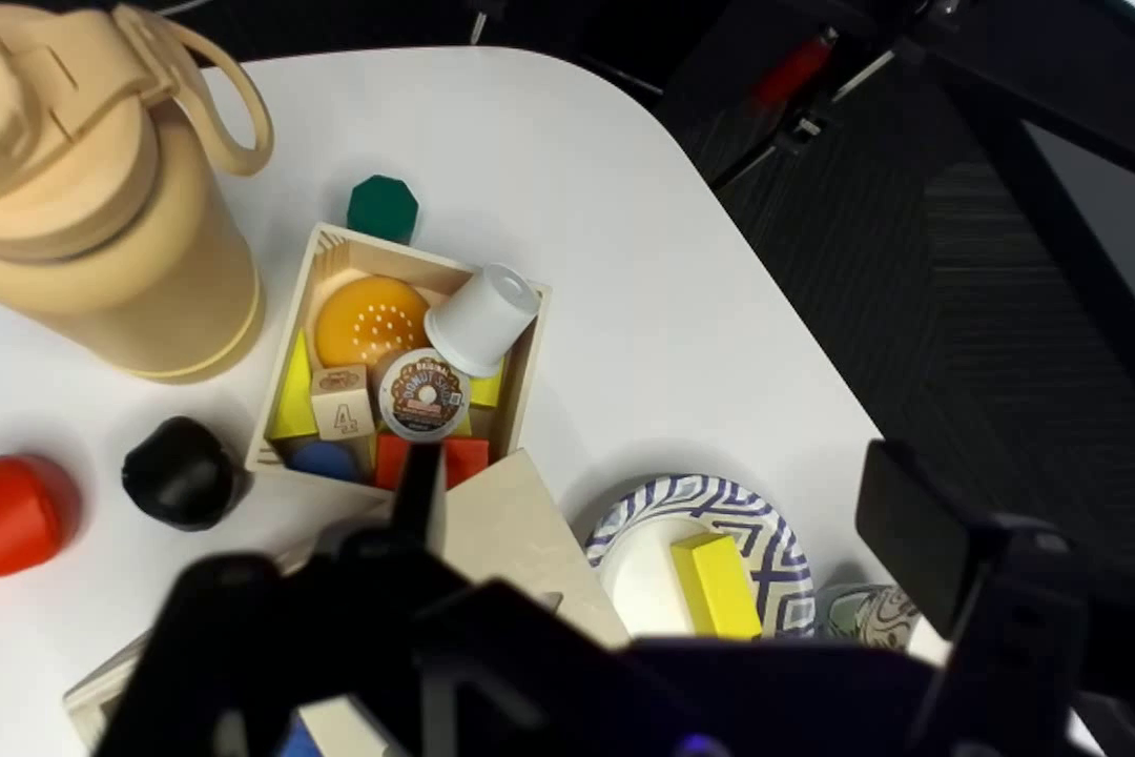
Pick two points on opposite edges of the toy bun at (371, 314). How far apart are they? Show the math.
Physical size ≈ 5.4 cm
Endpoints: (370, 369), (373, 276)
Apparent size = sqrt((373 - 370)^2 + (369 - 276)^2) = 93 px
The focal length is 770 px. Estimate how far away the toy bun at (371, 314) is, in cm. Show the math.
Distance from the camera = focal length * physical size / apparent size = 770 * 5.4 / 93 = 44.7 cm
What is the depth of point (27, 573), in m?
0.407
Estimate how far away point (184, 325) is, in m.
0.327
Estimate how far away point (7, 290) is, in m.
0.242
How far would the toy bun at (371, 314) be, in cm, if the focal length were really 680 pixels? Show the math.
Distance from the camera = focal length * physical size / apparent size = 680 * 5.4 / 93 = 39.5 cm
